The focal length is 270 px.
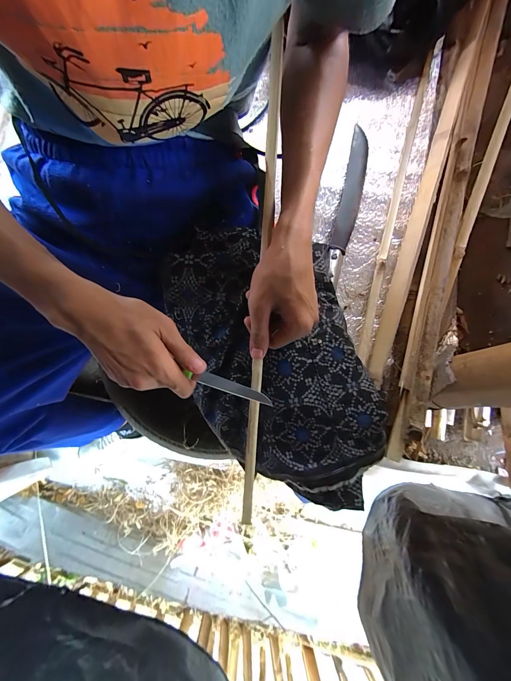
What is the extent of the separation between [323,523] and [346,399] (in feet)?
2.68

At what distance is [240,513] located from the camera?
85.5 cm

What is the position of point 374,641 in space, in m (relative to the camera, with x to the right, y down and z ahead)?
(0.222, 0.563, 0.500)

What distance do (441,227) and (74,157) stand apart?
0.56 metres

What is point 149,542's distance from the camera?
871 mm

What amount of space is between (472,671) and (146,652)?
428 mm

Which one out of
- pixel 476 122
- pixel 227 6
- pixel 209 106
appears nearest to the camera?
pixel 227 6

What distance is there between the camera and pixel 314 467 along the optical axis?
325 millimetres

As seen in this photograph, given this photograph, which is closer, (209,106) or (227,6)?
(227,6)

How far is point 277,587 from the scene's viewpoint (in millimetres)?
834

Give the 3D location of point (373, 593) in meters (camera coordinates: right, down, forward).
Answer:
(0.237, 0.510, 0.539)

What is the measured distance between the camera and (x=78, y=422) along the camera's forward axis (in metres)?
0.58

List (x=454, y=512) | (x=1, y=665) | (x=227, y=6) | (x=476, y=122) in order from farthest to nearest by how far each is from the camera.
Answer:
(x=454, y=512) → (x=476, y=122) → (x=1, y=665) → (x=227, y=6)

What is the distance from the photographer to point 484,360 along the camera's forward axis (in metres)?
0.34

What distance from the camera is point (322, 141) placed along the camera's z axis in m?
0.27

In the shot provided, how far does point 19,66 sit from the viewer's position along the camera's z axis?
232 millimetres

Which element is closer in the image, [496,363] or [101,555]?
[496,363]

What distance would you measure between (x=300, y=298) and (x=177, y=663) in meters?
0.57

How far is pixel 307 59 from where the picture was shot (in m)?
0.27

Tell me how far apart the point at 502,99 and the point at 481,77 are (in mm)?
61

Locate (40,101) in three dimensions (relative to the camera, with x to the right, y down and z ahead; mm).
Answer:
(-196, -218, 244)

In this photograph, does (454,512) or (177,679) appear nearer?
(177,679)

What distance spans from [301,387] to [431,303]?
0.953 feet
